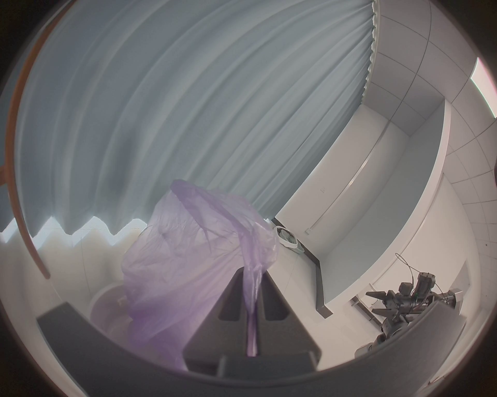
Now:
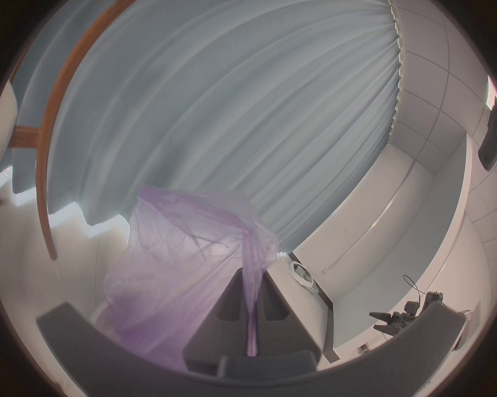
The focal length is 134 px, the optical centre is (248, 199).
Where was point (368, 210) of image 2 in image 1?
[344, 170]
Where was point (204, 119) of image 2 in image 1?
[151, 100]
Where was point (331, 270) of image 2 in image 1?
[314, 230]
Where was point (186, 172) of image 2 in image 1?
[143, 158]
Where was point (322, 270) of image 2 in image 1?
[305, 231]
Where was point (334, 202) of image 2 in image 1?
[309, 165]
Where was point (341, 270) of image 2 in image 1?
[323, 229]
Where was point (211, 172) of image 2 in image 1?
[171, 151]
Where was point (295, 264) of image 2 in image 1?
[278, 229]
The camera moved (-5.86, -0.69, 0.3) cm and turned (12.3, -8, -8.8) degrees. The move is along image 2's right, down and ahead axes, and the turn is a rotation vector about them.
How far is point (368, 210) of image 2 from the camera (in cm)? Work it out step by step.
Match in image 1: (344, 170)
Lens distortion: too large to triangulate
Estimated depth ≈ 159.5 cm
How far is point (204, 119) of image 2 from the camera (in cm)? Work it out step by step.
Match in image 1: (151, 100)
Lens distortion: too large to triangulate
Estimated depth ≈ 35.9 cm
